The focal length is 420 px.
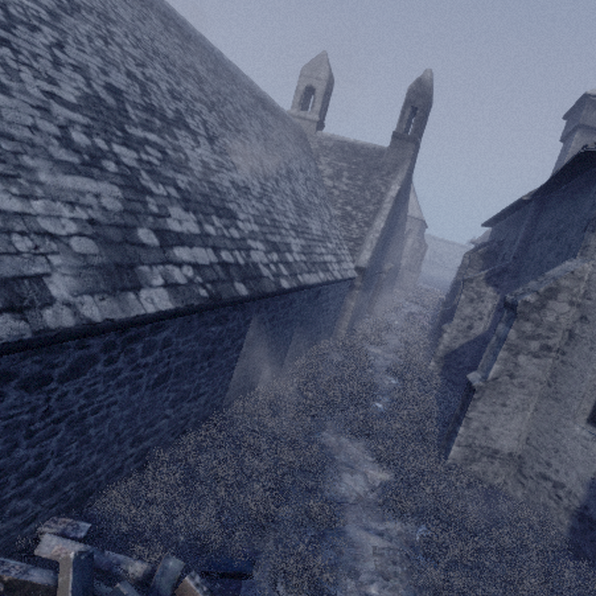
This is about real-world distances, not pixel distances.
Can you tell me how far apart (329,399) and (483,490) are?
3928mm

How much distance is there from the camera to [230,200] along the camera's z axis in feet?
29.7

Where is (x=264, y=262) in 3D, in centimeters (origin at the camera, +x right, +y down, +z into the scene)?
(-67, -74, 899)

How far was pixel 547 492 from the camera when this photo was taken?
791 cm

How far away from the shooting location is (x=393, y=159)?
70.2ft

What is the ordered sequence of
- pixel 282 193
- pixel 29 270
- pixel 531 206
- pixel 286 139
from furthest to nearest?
pixel 286 139 → pixel 531 206 → pixel 282 193 → pixel 29 270

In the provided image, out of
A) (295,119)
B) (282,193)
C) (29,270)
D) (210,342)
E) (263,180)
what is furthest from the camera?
(295,119)

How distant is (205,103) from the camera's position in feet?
36.7

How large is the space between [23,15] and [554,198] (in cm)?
1312

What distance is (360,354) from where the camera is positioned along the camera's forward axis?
14916 millimetres

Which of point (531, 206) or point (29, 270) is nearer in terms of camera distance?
point (29, 270)

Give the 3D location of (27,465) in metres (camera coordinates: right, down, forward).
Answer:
(-2.67, 1.67, 4.37)

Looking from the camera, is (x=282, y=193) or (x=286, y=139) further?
(x=286, y=139)

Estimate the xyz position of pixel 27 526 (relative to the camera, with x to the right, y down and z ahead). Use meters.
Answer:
(-2.84, 2.42, 4.63)

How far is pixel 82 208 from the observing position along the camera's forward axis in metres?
5.08

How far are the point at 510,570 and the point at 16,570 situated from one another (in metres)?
6.28

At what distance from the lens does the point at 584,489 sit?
7.29 m

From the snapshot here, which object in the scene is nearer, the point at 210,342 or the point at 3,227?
the point at 3,227

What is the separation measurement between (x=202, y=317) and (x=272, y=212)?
207 inches

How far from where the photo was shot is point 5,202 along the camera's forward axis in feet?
13.9

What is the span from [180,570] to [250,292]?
433 centimetres

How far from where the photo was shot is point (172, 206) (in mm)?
6838

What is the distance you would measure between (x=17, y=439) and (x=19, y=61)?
461 centimetres
